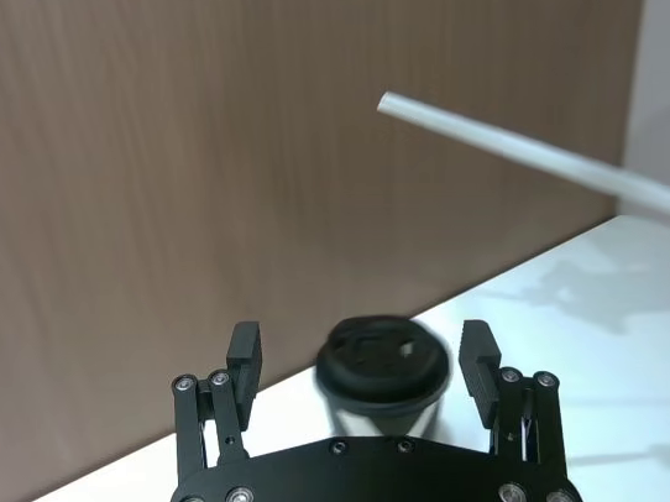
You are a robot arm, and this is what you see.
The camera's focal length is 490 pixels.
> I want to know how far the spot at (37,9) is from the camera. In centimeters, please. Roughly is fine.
28
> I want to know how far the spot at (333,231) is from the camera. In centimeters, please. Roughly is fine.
45
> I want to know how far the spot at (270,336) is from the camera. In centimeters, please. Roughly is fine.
44
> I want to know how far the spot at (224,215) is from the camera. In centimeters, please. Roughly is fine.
38
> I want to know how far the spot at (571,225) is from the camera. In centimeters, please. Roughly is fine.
69
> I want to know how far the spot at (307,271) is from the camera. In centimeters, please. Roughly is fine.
45
